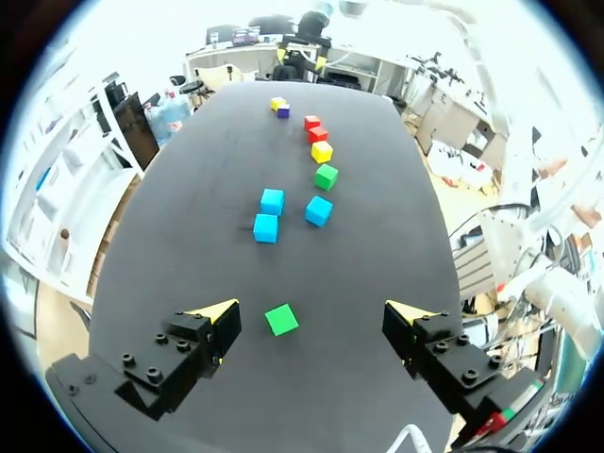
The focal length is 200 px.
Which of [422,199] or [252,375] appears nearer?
[252,375]

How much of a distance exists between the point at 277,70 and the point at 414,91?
1665mm

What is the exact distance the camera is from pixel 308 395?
7.53 inches

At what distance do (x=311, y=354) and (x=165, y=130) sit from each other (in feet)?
7.543

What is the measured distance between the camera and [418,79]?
62.38 inches

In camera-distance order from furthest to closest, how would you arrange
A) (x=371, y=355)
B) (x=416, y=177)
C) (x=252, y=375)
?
(x=416, y=177) → (x=371, y=355) → (x=252, y=375)

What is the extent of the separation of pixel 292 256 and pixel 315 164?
0.200 meters

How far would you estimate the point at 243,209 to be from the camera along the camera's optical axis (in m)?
0.317

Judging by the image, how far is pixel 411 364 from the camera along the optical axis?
6.3cm

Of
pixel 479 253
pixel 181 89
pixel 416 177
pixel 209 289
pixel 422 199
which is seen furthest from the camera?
pixel 181 89

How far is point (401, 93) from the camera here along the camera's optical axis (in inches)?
77.36

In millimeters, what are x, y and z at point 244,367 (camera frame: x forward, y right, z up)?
(202, -85, -176)

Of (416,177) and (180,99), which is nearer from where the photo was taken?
(416,177)

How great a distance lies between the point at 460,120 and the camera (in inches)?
49.80

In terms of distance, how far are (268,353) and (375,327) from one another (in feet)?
0.488

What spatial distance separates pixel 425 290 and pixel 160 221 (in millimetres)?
476

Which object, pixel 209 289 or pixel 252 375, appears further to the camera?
pixel 209 289

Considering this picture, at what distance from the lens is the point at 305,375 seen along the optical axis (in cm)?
20.6

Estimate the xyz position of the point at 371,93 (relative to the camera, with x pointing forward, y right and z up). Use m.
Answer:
(0.644, 0.247, 0.561)

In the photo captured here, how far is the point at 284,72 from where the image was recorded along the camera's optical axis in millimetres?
1719

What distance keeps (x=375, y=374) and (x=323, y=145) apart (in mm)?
406

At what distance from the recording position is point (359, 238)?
313 mm

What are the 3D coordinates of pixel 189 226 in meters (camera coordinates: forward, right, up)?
(0.289, -0.204, 0.007)
